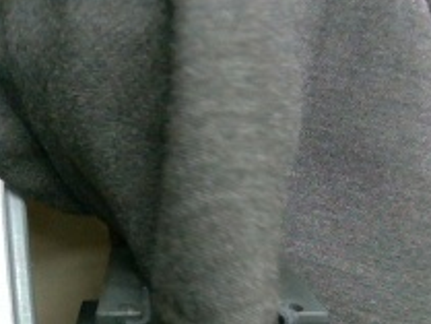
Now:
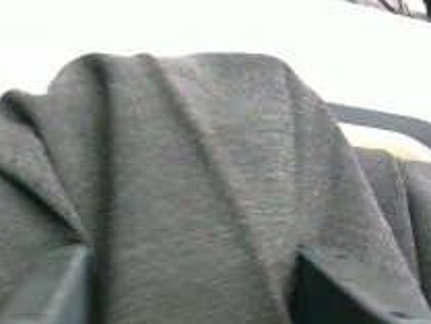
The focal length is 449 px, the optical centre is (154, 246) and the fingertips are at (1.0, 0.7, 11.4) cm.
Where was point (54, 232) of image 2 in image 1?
[52, 10]
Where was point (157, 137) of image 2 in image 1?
out of view
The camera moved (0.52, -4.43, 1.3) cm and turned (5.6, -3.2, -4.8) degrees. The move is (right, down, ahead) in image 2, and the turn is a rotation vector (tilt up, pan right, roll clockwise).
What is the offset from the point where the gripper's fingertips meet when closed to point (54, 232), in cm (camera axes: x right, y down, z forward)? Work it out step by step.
Same point in image 1: (52, 10)
Lens distortion: small
Corrected for the turn = (52, 10) rotated by (-5.6, 3.2, 4.8) degrees = (99, 59)
Shift in y = 59 - 232 = -173 px
Pixels from centre = 59 - 246 = -187 px
Depth = (focal length × move down - pixels from centre × move ahead) / shift = (449 × (-4.43) - (-187) × 1.3) / (-173) = (-1989.07 - (-243.1)) / (-173) = -1745.97 / (-173) = 10.1 cm
Right of the camera = (x - centre x) × depth / focal length = (54 - 154) × 10.1 / 449 = -2.2 cm
Down from the camera = (y - centre y) × depth / focal length = (232 - 246) × 10.1 / 449 = -0.3 cm
From the fingertips = (right, down, depth) - fingertips = (-2.2, -0.3, 10.1) - (1.0, 0.7, 11.4) = (-3.2, -1.0, -1.3) cm
Is that point where the fingertips would close? maybe
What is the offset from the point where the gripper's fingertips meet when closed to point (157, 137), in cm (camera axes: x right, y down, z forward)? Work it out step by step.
Same point in image 1: out of view, so can't triangulate
Depth ≈ 11.8 cm
Right of the camera = (x - centre x) × depth / focal length = (157 - 154) × 11.8 / 449 = 0.1 cm
Down from the camera = (y - centre y) × depth / focal length = (137 - 246) × 11.8 / 449 = -2.9 cm
From the fingertips = (right, down, depth) - fingertips = (0.1, -2.9, 11.8) - (1.0, 0.7, 11.4) = (-0.9, -3.6, 0.4) cm
Is that point where the fingertips would close? no
